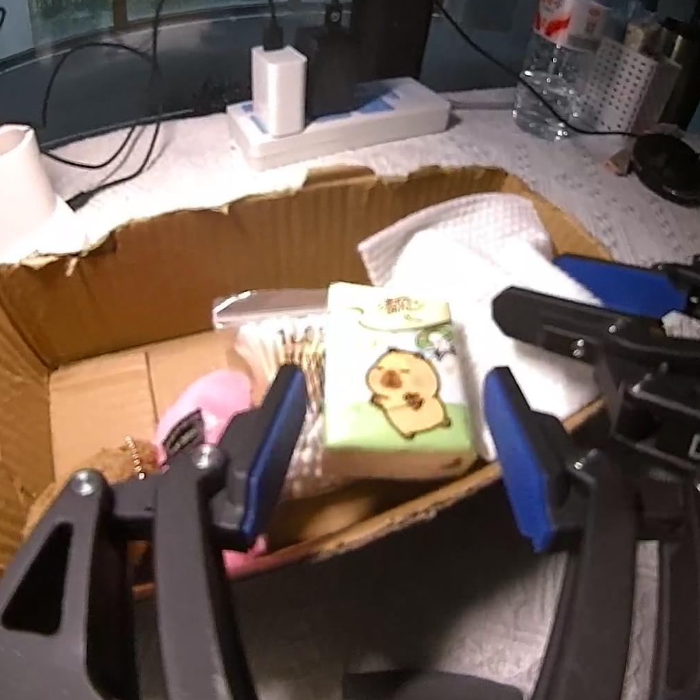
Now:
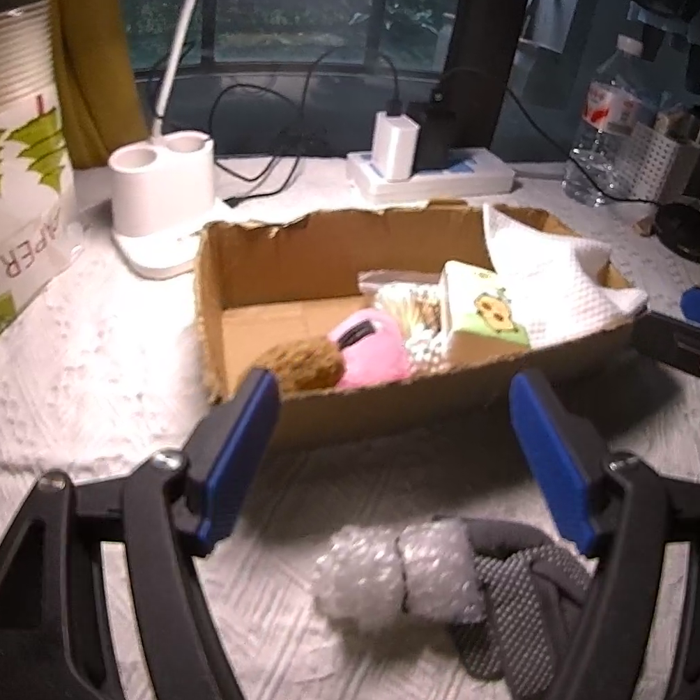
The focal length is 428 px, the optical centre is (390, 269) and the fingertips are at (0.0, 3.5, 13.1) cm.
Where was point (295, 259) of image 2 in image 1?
[118, 294]
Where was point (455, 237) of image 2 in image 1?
[359, 222]
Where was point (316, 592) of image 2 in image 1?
out of view
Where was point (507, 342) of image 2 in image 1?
[428, 455]
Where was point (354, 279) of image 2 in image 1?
[209, 309]
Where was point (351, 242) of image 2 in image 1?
[193, 256]
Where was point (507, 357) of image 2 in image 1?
[421, 514]
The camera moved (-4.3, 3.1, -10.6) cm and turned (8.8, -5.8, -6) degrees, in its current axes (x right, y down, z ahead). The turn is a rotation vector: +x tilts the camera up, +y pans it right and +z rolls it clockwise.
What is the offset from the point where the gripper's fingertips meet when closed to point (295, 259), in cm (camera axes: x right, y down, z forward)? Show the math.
In image 1: (118, 294)
Lens distortion: too large to triangulate
Depth by eye: about 27.1 cm
Right of the camera = (x - centre x) * depth / focal length = (295 - 390) * 27.1 / 428 = -6.0 cm
Down from the camera = (y - centre y) * depth / focal length = (259 - 269) * 27.1 / 428 = -0.6 cm
From the fingertips = (right, down, depth) - fingertips = (-6.0, -0.6, 27.1) - (0.0, 3.5, 13.1) = (-6.0, -4.1, 14.0) cm
Between the fingers? no
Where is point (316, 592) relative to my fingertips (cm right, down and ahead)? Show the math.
In image 1: out of view, so can't triangulate
Depth by eye: about 13.8 cm
Right of the camera: about -3.1 cm
Down from the camera: about 13.4 cm
From the fingertips = (right, down, depth) - fingertips = (-3.1, 13.4, 13.8) - (0.0, 3.5, 13.1) = (-3.1, 9.9, 0.7) cm
Between the fingers? no
